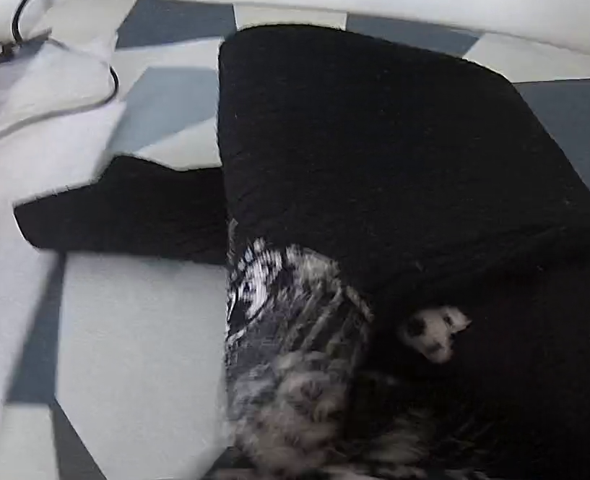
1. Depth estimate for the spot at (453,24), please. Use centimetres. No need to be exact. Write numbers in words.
Forty-one centimetres.
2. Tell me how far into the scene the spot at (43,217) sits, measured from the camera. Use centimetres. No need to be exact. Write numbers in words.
Twenty-four centimetres.
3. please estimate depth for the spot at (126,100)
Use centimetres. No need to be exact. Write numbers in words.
Thirty-four centimetres.
